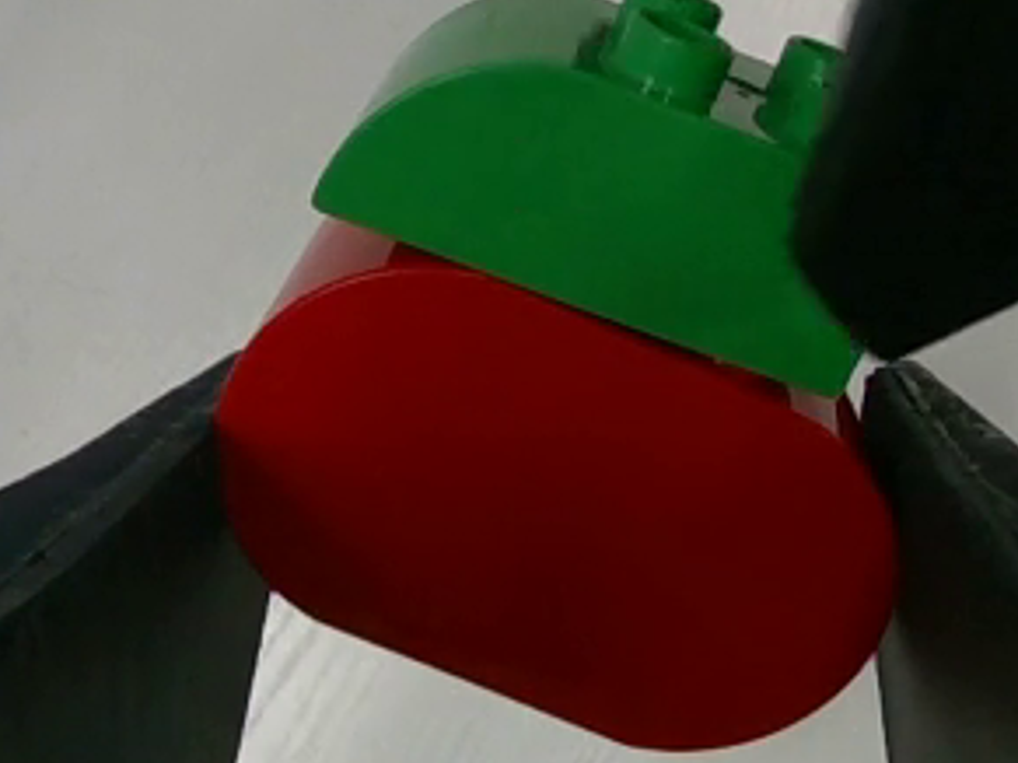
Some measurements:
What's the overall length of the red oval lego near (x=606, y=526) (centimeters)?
6.2 cm.

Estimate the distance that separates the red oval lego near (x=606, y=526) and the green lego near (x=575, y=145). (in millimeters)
34 mm.

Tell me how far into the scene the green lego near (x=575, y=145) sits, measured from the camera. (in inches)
4.3 in.

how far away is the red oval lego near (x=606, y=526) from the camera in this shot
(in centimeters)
12.0 cm.

